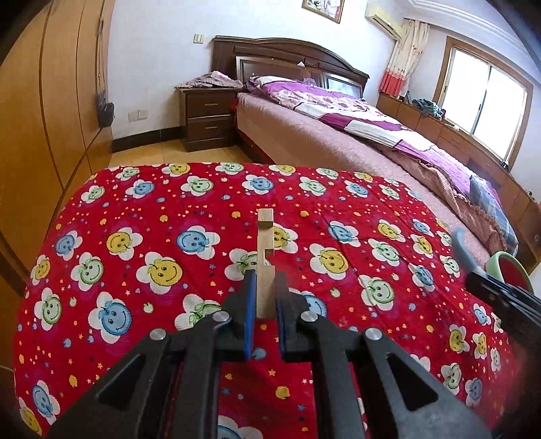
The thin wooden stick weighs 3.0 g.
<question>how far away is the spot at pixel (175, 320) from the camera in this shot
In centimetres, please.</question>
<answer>About 12.0 cm.</answer>
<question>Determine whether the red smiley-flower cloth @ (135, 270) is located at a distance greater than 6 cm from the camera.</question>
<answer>Yes.</answer>
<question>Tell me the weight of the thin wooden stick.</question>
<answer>The thin wooden stick weighs 3.0 g.</answer>
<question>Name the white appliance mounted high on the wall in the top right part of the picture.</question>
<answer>It is an air conditioner.</answer>
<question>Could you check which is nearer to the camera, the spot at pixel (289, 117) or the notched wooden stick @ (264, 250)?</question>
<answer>The notched wooden stick @ (264, 250).</answer>
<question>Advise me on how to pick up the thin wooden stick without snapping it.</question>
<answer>Grip it gently near its middle.</answer>
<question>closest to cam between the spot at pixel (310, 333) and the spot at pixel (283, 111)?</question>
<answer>The spot at pixel (310, 333).</answer>
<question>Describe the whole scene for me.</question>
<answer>A bedroom is seen from above a surface covered with a red cloth patterned with smiling flowers, where a thin wooden stick lies near two dark gripper fingers. Behind it are a bed with a dark wooden headboard and purple and white bedding, and a dark bedside cabinet with drawers. A bright window with a patterned curtain beside it is on the right, and an air conditioner is mounted high on the wall.</answer>
